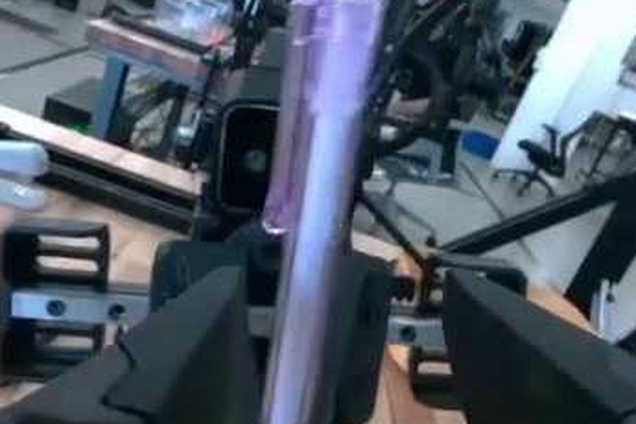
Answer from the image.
* **the pale purple pen near column 288, row 404 left-right relation to gripper:** Left.
